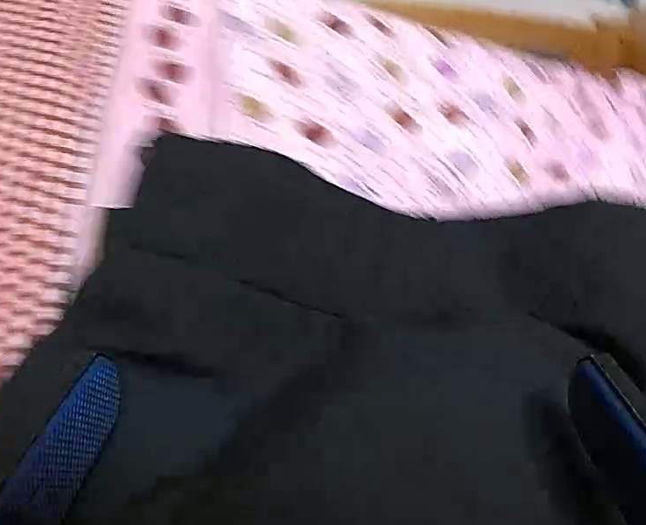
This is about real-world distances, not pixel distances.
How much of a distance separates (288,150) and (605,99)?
1.258 feet

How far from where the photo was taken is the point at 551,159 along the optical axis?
428 millimetres

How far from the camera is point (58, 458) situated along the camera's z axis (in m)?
0.088

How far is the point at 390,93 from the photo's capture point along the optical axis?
406 mm

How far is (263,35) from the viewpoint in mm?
380

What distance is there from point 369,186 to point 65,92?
204 mm

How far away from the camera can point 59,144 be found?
267 mm

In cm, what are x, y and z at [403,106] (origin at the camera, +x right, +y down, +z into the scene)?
(6.3, -12.1, 40.4)

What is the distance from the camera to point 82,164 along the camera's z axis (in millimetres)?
270

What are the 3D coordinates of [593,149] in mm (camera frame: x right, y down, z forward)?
(248, -100, 445)

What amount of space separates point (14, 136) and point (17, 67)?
0.188ft

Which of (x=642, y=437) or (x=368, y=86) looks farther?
(x=368, y=86)

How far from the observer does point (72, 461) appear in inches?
3.68

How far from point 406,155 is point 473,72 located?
0.463 ft

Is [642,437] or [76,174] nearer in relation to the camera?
[642,437]

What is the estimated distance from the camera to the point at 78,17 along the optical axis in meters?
0.315

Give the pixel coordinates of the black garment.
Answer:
[441,294]
